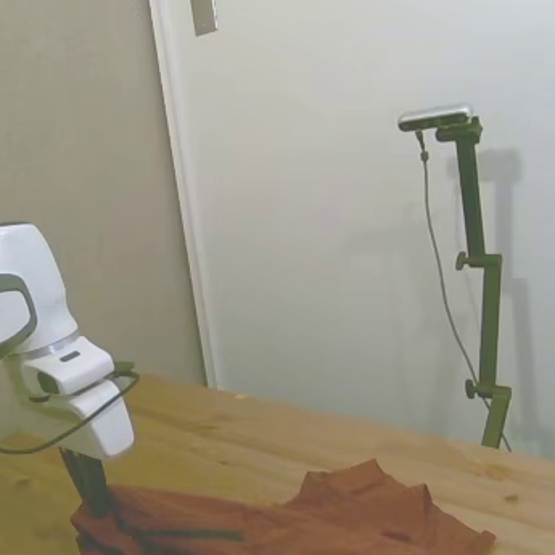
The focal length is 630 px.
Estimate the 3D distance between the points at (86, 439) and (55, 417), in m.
0.06
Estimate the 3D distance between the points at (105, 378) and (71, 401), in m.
0.04
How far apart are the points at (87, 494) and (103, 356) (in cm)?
18.2
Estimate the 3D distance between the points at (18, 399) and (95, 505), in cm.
15.5
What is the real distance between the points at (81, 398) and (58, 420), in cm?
7.8
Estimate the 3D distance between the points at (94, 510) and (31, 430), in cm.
12.2
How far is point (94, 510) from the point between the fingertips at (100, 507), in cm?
1.5
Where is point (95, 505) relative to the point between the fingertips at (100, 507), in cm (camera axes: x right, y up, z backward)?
-0.2, 0.7, 1.5
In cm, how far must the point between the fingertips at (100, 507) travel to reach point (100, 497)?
2.0
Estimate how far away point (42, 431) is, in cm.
73.3
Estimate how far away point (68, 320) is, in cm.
67.8
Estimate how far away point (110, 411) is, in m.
0.64
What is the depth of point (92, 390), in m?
0.64
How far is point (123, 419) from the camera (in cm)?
65.0
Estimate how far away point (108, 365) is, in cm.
65.3
